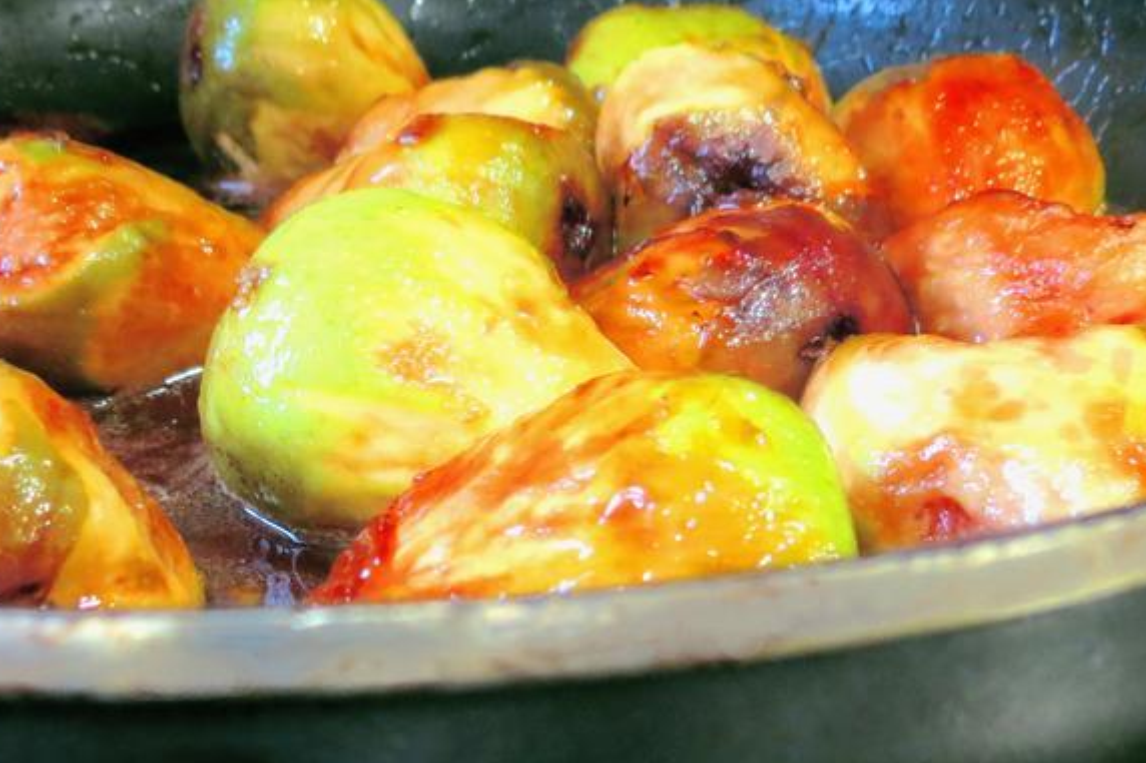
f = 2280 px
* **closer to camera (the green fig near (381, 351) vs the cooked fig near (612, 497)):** the cooked fig
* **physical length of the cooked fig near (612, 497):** 48mm
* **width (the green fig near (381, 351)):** 44mm
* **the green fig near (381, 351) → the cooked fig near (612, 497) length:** 49mm
